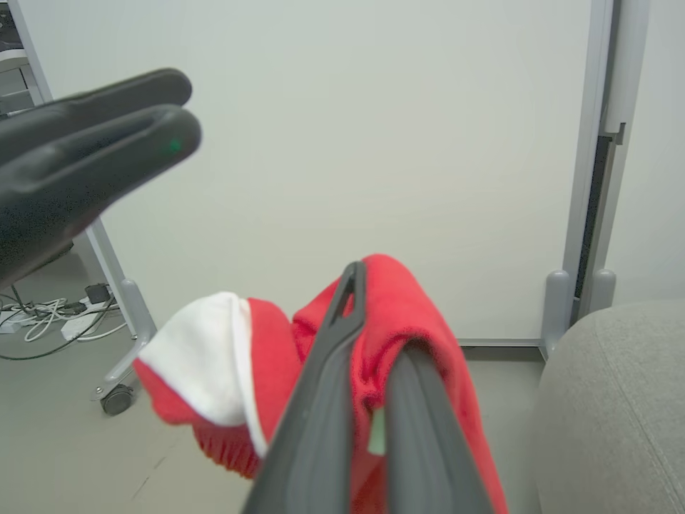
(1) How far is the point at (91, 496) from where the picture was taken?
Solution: 636 millimetres
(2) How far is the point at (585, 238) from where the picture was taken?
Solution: 590 millimetres
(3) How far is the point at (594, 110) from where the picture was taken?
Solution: 498 millimetres
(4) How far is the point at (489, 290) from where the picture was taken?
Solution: 674 millimetres
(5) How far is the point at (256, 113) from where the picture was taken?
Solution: 624 millimetres
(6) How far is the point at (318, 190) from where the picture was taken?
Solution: 663 millimetres
